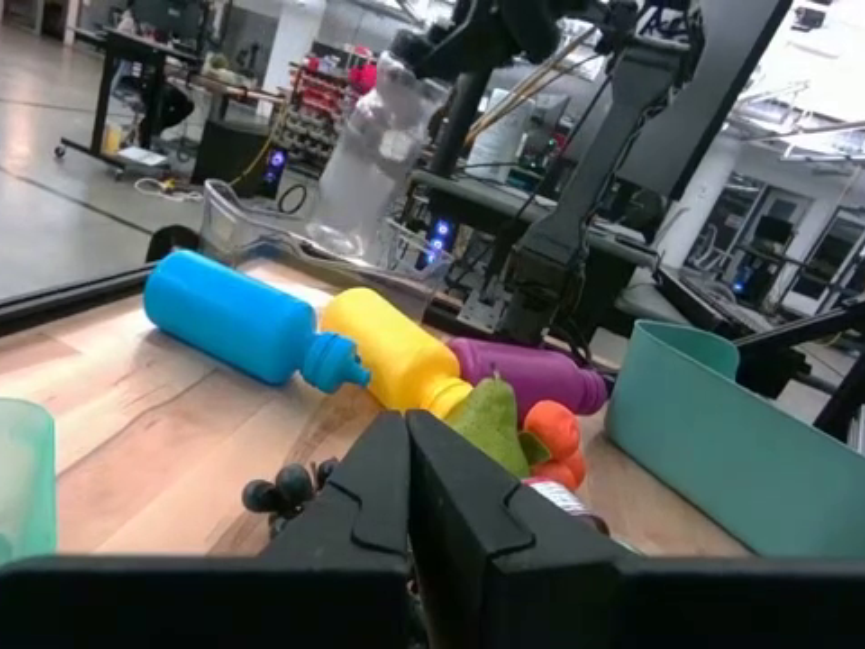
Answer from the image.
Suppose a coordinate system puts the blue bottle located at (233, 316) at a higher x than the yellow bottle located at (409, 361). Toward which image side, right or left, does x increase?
Left
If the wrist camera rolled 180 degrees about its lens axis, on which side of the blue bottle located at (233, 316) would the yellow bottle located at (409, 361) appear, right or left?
Left
